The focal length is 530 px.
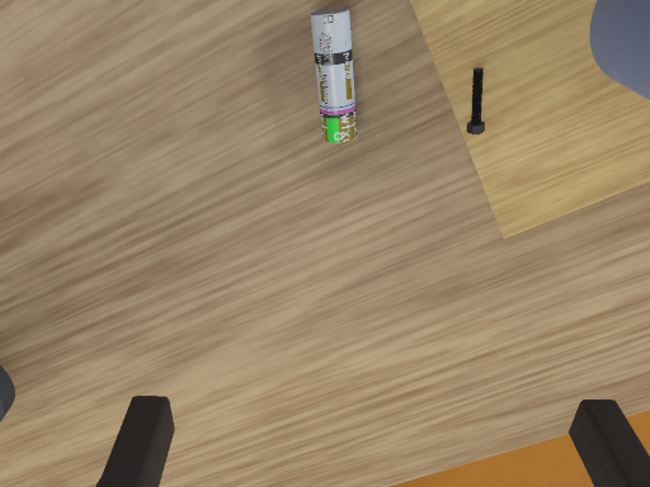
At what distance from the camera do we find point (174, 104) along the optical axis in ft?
1.051

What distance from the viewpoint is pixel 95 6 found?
0.961 ft

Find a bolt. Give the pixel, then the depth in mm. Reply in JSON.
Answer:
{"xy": [476, 103], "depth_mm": 309}

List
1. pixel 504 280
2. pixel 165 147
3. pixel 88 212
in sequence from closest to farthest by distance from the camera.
1. pixel 165 147
2. pixel 88 212
3. pixel 504 280

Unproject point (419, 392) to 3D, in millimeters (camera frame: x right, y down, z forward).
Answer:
(79, 125, 442)

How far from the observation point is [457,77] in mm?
309

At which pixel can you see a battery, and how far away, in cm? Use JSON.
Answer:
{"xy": [334, 74], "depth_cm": 28.9}

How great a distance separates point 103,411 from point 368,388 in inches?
9.11

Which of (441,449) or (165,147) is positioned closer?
(165,147)

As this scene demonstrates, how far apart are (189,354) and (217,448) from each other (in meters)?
0.115

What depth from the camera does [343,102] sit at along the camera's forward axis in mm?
297

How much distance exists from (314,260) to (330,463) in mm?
224

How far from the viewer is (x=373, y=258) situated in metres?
0.374

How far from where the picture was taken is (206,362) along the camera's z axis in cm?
42.8

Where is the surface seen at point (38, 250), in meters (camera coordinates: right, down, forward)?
(-0.203, 0.005, 0.376)

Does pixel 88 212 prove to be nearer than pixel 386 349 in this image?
Yes

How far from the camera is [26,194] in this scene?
0.353 m

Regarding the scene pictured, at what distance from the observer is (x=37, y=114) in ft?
1.066

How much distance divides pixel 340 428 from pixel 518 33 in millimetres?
341
